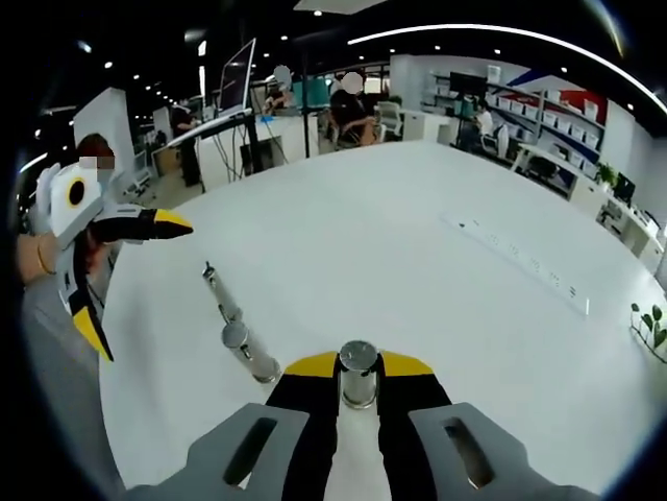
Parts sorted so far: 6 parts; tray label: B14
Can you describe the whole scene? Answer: A gripper with black and yellow jaws holds a metal cylinder over a white table, with more metal parts lying nearby and a power strip on the far side. A second gripper is held by a person on the left. Behind the table is an office with people, desks, screens and shelves.
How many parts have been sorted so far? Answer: So far, 6 parts have been sorted.
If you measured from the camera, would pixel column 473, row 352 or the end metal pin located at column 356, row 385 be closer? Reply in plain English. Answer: Pretty sure it's the end metal pin located at column 356, row 385.
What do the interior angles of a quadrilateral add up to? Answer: The interior angles of a quadrilateral add up to 360 degrees.
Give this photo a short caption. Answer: Grippers and metal parts on a white table
